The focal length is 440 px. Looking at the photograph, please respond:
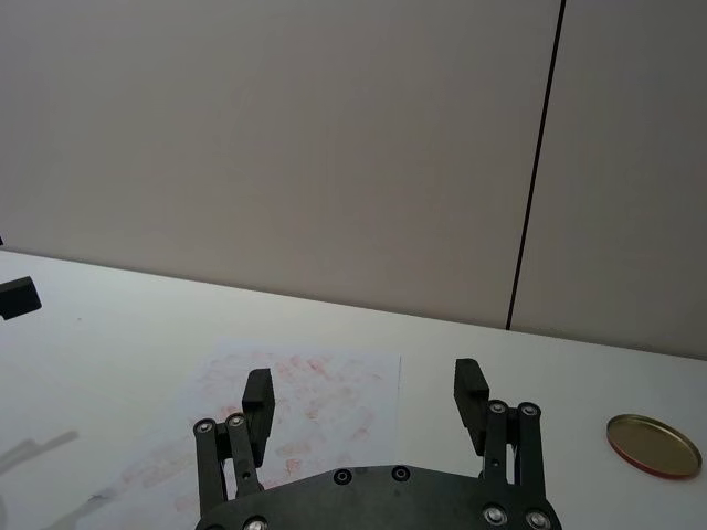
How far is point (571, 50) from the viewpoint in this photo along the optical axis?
1.294ft

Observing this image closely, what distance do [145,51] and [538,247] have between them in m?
0.508

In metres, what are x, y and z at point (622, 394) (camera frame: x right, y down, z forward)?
(0.259, 0.124, 0.412)

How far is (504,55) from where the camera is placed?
412 millimetres

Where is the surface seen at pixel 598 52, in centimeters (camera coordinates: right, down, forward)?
(22.3, -19.3, 38.9)

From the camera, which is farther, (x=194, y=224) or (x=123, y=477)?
(x=194, y=224)

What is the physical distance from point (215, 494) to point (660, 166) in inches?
18.37

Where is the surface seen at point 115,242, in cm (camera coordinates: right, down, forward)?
(-34.6, -3.4, 63.5)

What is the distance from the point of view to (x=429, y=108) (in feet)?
1.474

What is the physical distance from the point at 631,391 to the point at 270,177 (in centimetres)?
45.0

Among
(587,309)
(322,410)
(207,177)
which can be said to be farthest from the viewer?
(207,177)

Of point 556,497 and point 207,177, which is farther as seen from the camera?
point 207,177

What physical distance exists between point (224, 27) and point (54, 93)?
10.59 inches

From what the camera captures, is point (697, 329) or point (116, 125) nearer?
point (697, 329)

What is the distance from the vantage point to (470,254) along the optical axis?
1.628ft

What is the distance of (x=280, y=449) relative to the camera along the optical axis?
1.149 feet

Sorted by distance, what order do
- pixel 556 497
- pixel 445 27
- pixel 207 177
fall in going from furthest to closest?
pixel 207 177 → pixel 445 27 → pixel 556 497

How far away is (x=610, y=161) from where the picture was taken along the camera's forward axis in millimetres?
419

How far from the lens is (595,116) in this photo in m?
0.408

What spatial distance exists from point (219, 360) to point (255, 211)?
7.76 inches

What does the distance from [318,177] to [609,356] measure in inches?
14.90

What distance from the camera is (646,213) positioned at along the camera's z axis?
1.399 ft

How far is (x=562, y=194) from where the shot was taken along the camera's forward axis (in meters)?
0.443
